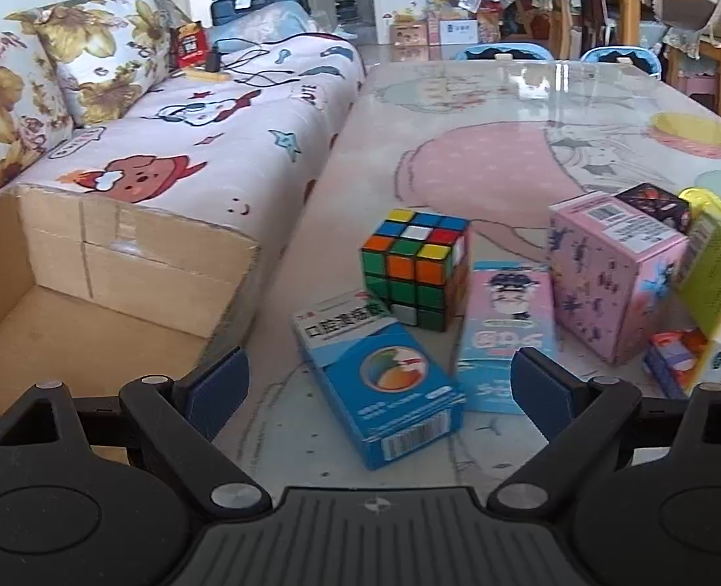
From this vantage point, how far off is the spot at pixel (285,282)? (in centimeters) No need to be exact.

Approx. 32 centimetres.

Is it the spot at pixel (691,244) or the spot at pixel (375,183) that's farther from the camera?

The spot at pixel (375,183).

Judging from the image, how far is the spot at pixel (612,280) from the spot at pixel (231,13)? (in centimeters) No need to be exact.

Approx. 180 centimetres.

How much distance separates the camera from the spot at pixel (49,352)? (in centimeters) No need to be exact.

Approx. 28 centimetres.

How much further from the lens than the spot at pixel (231,13) is the spot at pixel (539,35)? (in centimeters) No need to be exact.

Approx. 177 centimetres.

